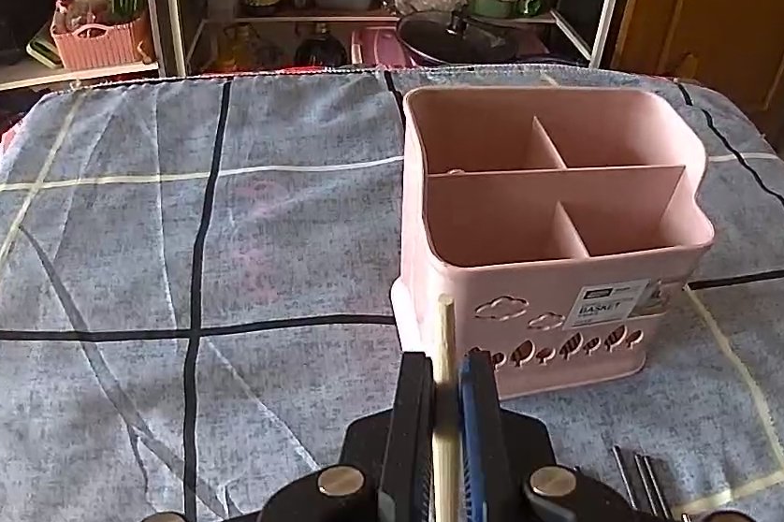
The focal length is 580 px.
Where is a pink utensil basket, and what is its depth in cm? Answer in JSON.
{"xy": [552, 212], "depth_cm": 28.8}
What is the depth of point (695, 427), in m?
0.31
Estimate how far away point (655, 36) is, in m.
1.49
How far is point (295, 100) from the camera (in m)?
0.51
